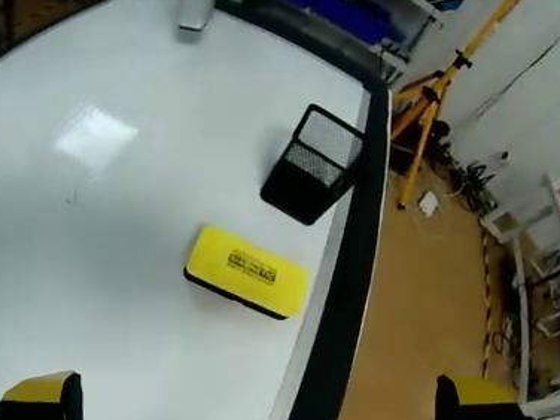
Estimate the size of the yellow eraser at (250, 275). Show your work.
True span ≈ 11.1 cm
Endpoints: (194, 249), (304, 300)
Apparent span = √((304 - 194)² + (300 - 249)²) = 121 px
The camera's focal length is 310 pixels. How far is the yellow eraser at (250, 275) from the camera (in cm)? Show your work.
Depth = focal length · true span / apparent span = 310 · 11.1 / 121 = 28.4 cm
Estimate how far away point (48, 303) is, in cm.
22.3
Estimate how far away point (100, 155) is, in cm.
30.3
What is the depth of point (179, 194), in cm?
31.7
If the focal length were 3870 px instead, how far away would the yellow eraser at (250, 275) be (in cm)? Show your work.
Depth = focal length · true span / apparent span = 3870 · 11.1 / 121 = 355.0 cm
